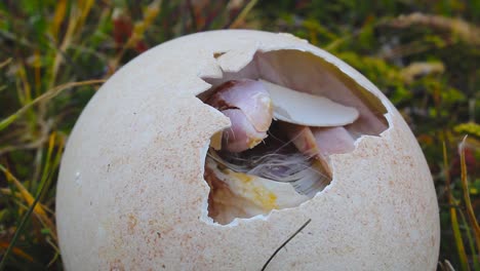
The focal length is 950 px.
### What's the real length of the eggshell fragment near x=308, y=108, longest dimension (cm)? Digits only.
2.6

### Tell me the distance from the viewpoint to the eggshell fragment near x=308, y=108. (in cm) Digits only.
24.8

